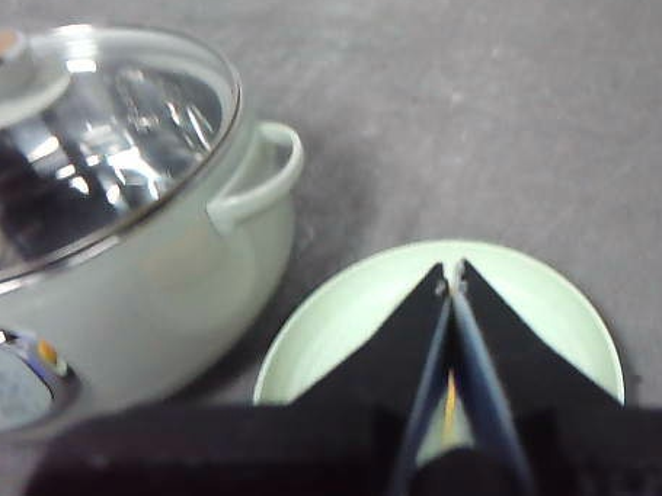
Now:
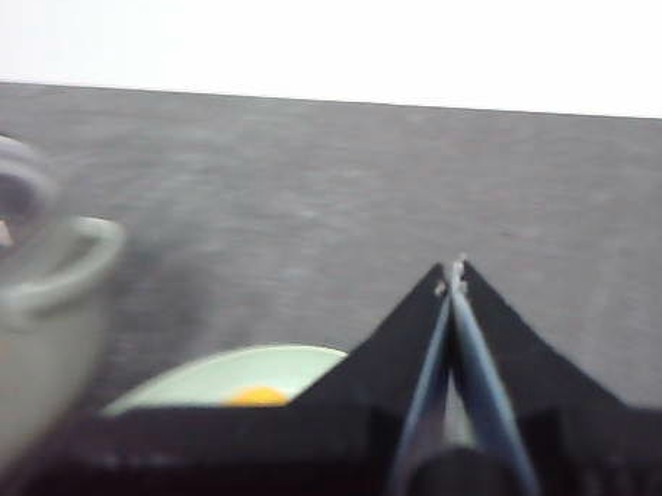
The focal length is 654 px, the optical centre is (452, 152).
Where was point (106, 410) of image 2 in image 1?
[299, 292]
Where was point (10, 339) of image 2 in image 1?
[222, 242]
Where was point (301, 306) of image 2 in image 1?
[463, 196]
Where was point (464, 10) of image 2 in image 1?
out of view
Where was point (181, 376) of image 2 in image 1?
[364, 266]
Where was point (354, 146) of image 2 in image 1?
[496, 20]
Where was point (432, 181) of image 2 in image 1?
[583, 60]
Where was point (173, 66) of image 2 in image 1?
out of view
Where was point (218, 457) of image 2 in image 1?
on the gripper
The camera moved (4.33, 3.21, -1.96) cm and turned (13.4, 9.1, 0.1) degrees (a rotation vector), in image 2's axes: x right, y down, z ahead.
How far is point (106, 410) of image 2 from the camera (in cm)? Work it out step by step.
Match in image 1: (299, 292)
Lens distortion: small
With the camera's turn undone = (299, 292) rotated by (-13.4, -9.1, -0.1) degrees = (165, 478)
Shift in y = 478 − 410 = 68 px
Pixels from centre = 478 − 152 = 326 px
Depth = (focal length × move down − pixels from centre × move ahead) / shift = (654 × 3.21 − 326 × (-1.96)) / 68 = (2099.34 − (-638.96)) / 68 = 2738.3 / 68 = 40.3 cm
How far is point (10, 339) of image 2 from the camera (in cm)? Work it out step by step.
Match in image 1: (222, 242)
Lens distortion: small
With the camera's turn undone = (222, 242) rotated by (-13.4, -9.1, -0.1) degrees = (77, 421)
Shift in y = 421 − 339 = 82 px
Pixels from centre = 421 − 152 = 269 px
Depth = (focal length × move down − pixels from centre × move ahead) / shift = (654 × 3.21 − 269 × (-1.96)) / 82 = (2099.34 − (-527.24)) / 82 = 2626.58 / 82 = 32.0 cm
